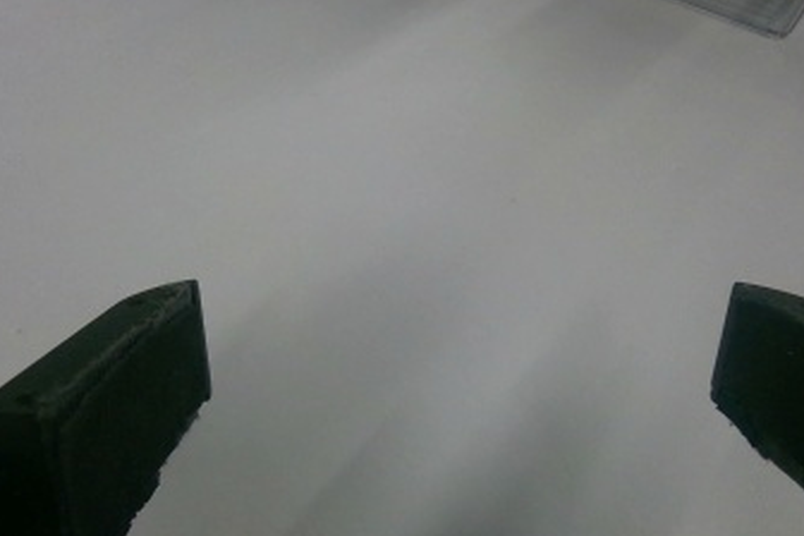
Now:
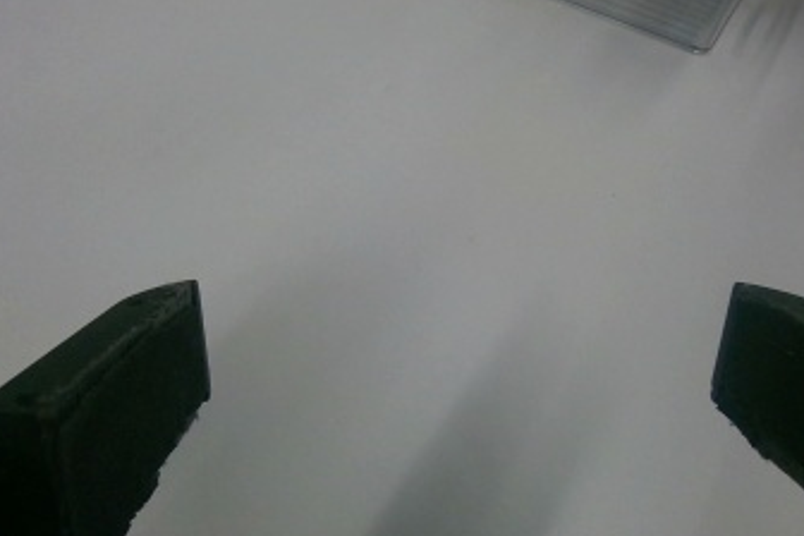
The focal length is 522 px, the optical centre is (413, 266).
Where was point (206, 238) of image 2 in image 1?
[228, 180]
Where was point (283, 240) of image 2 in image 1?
[311, 188]
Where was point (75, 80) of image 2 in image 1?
[113, 25]
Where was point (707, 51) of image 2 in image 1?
[784, 36]
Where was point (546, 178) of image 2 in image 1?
[604, 147]
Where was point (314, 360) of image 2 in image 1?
[334, 312]
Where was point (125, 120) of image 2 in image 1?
[158, 64]
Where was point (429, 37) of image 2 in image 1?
[481, 7]
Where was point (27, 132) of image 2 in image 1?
[57, 69]
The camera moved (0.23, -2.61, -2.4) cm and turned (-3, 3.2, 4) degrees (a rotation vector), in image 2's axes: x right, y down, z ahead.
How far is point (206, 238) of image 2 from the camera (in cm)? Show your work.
In image 1: (228, 180)
Lens distortion: small
With the camera's turn undone = (228, 180) rotated by (3, -3.2, -4) degrees = (186, 164)
Disparity in y = 164 - 238 = -74 px
Pixels from centre = 164 - 266 = -102 px
Depth = (focal length * move down - pixels from centre * move ahead) / disparity = (522 * (-2.61) - (-102) * (-2.4)) / (-74) = (-1362.42 - 244.8) / (-74) = -1607.22 / (-74) = 21.7 cm
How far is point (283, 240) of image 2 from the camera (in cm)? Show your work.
In image 1: (311, 188)
Lens distortion: small
With the camera's turn undone = (311, 188) rotated by (3, -3.2, -4) degrees = (273, 167)
Disparity in y = 167 - 240 = -73 px
Pixels from centre = 167 - 266 = -99 px
Depth = (focal length * move down - pixels from centre * move ahead) / disparity = (522 * (-2.61) - (-99) * (-2.4)) / (-73) = (-1362.42 - 237.6) / (-73) = -1600.02 / (-73) = 21.9 cm
